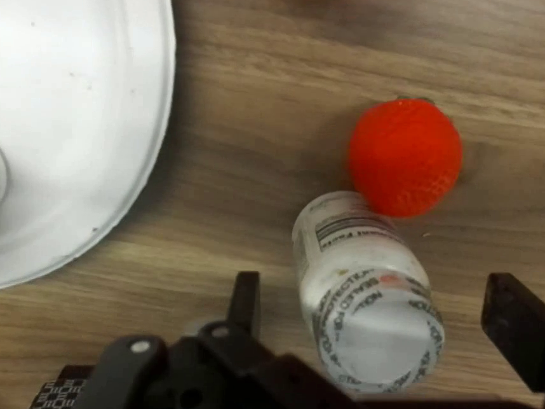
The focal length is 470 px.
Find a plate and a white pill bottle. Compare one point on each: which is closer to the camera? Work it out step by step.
Plate: pixel (49, 68), depth ≈ 18.2 cm
White pill bottle: pixel (371, 315), depth ≈ 13.8 cm
Depths: 13.8 < 18.2
Closer: white pill bottle
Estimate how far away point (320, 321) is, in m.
0.146
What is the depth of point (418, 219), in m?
0.219
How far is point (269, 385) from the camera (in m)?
0.090
